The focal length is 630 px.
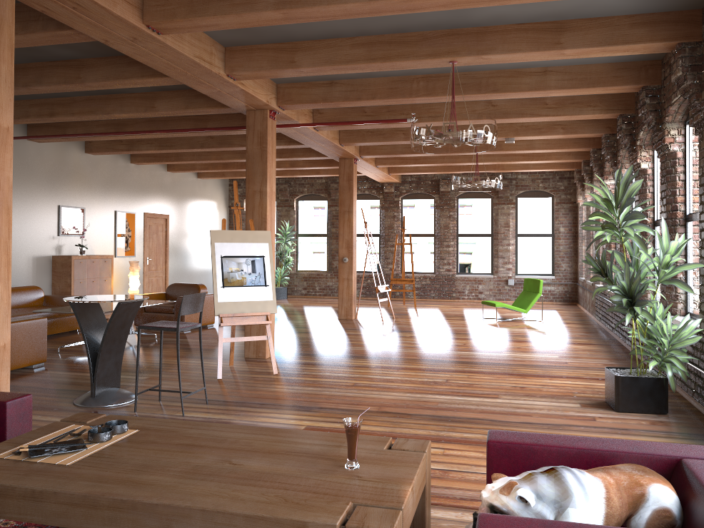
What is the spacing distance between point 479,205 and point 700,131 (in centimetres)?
1093

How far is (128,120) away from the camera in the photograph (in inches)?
388

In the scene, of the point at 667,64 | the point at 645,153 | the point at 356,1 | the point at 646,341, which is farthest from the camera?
the point at 645,153

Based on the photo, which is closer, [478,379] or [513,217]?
[478,379]

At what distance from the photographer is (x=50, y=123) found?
33.5 ft

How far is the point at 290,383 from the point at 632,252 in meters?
3.51

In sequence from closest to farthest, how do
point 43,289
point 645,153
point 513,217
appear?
1. point 645,153
2. point 43,289
3. point 513,217

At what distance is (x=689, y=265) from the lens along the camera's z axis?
16.7ft

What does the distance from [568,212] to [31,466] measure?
15.0 meters

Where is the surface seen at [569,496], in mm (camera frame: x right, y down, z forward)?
(707, 755, 2097)

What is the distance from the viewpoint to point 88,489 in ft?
7.14

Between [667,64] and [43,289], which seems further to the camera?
[43,289]

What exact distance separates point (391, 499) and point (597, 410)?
3.90m

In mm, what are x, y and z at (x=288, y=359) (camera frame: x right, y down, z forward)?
(-786, 1169, 7823)

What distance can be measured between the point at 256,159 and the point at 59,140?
4557mm

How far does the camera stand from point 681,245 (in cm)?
510

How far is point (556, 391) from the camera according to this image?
6.17 meters

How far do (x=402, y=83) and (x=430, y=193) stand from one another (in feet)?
30.3

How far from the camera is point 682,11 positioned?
526cm

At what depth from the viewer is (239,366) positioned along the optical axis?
7.34m

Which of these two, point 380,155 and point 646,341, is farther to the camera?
point 380,155

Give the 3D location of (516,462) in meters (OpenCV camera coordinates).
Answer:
(0.66, 0.79, 2.57)

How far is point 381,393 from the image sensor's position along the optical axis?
237 inches
